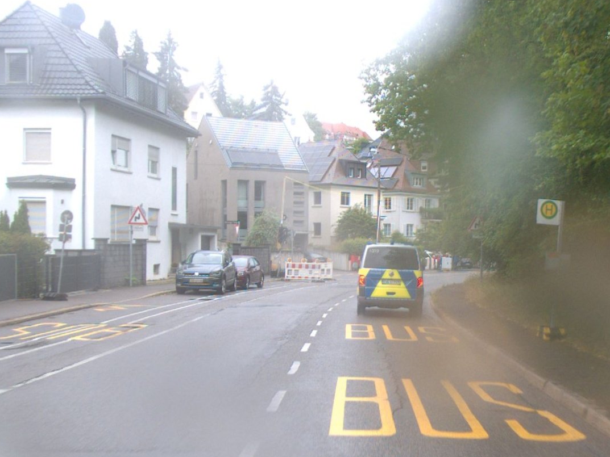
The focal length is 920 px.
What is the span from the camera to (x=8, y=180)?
39677 mm

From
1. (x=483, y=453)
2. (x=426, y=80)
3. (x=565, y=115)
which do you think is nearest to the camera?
(x=483, y=453)

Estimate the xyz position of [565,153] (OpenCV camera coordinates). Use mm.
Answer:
(4567, -1260, 15805)

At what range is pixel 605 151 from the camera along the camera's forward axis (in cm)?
1488

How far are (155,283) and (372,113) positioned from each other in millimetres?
13147

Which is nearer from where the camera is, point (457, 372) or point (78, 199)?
point (457, 372)

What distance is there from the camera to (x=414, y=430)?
27.9 feet

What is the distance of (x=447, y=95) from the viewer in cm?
3360

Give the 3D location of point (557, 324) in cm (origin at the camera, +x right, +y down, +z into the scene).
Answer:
(492, 178, 1750)

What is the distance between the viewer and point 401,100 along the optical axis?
3864 cm

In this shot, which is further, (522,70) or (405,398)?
(522,70)

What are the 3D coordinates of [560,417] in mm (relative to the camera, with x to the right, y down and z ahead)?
(2601, 1834, 9103)

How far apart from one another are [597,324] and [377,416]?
771 cm

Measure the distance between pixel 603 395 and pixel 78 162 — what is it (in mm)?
32478

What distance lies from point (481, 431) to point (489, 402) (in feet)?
5.58

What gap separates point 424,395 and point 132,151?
112ft

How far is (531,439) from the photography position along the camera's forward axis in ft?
26.1

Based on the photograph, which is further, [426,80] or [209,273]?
[209,273]

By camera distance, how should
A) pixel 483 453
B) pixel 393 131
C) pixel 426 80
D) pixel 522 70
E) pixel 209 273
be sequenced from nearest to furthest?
1. pixel 483 453
2. pixel 522 70
3. pixel 426 80
4. pixel 209 273
5. pixel 393 131

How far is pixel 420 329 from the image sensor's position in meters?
20.8

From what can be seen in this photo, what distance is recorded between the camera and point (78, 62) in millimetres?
40203

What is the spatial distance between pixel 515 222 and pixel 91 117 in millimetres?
20333

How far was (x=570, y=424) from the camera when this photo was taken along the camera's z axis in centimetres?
877
